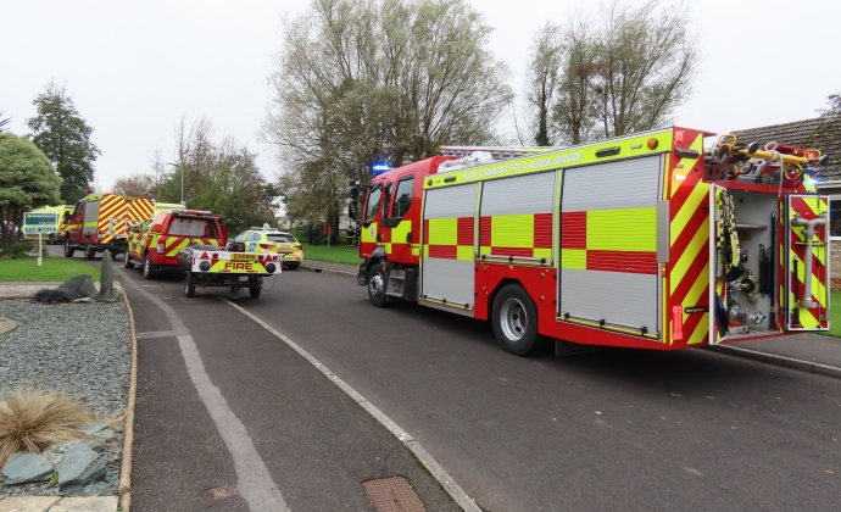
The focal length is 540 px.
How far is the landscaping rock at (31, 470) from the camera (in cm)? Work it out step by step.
Edges: (2, 472), (53, 464)
Real span ≈ 31.3 cm
Span in the image = √((53 − 2)² + (472 − 464)²) = 52 px
Distance from the camera = focal length × real span ÷ span in the image = 540 × 31.3 ÷ 52 = 325.0 cm
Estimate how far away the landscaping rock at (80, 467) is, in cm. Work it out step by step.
Edges: (55, 467), (105, 467)
Real span ≈ 29.7 cm
Span in the image = 105 − 55 = 50 px
Distance from the camera = focal length × real span ÷ span in the image = 540 × 29.7 ÷ 50 = 320.8 cm
